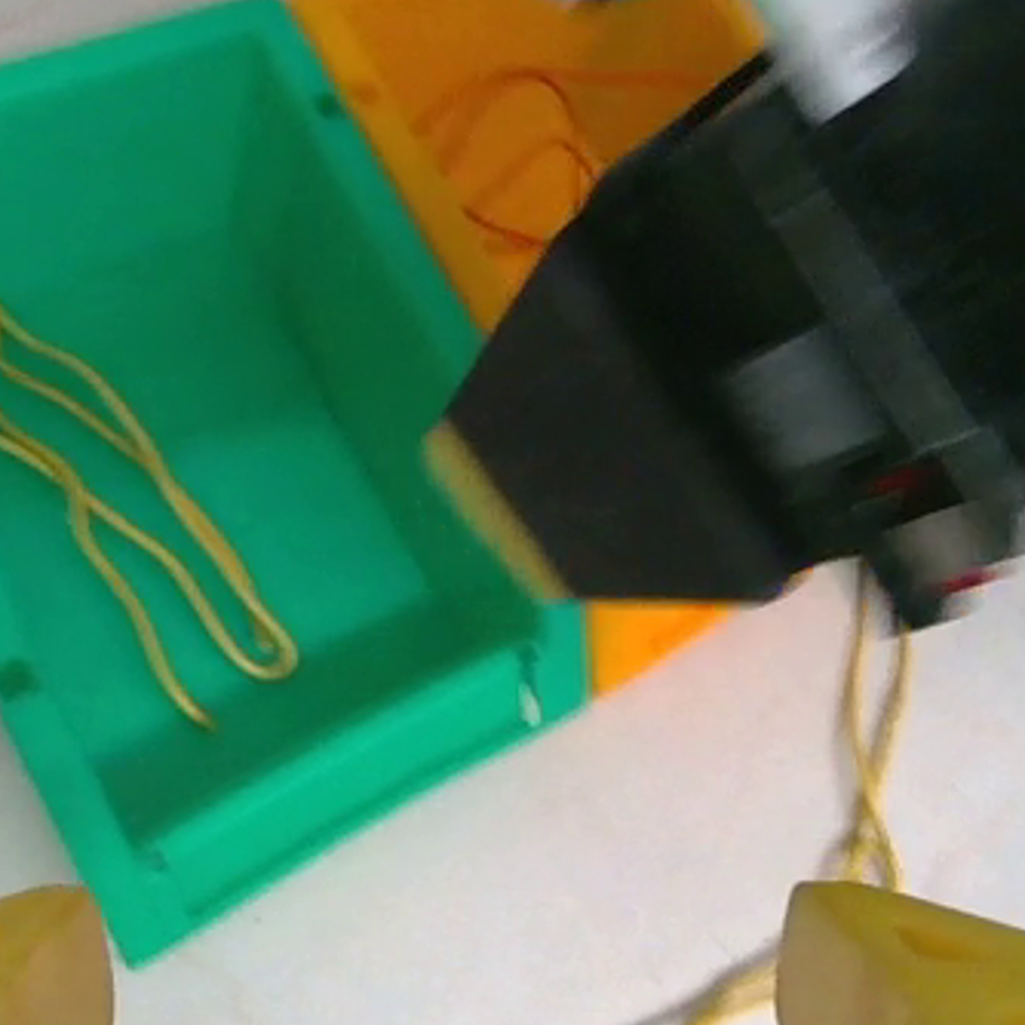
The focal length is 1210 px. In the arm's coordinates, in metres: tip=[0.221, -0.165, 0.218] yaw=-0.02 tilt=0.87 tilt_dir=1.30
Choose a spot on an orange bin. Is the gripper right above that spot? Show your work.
Orange bin: at (492, 93)
Going straight down, the gripper lands at: (194, 979)
Gap right in the image ~ 0.066 m
Gap up in the image ~ 0.237 m
Image right, in the arm's axes = (cos(yaw), sin(yaw)) = (cos(-0.02), sin(-0.02)) = (1.000, -0.020)
Image up, in the arm's axes = (-sin(yaw), cos(yaw)) = (0.020, 1.000)
Move = gap right * image right + gap up * image up = 0.066 * (1.000, -0.020) + 0.237 * (0.020, 1.000) = (0.071, 0.236) m
Target = tip + move = (0.221, -0.165) + (0.071, 0.236) = (0.292, 0.071) m
Length of the move = sqrt(0.071**2 + 0.236**2) = 0.246 m
Lined up (within 0.02 m)? 0.246 >= 0.02, so no
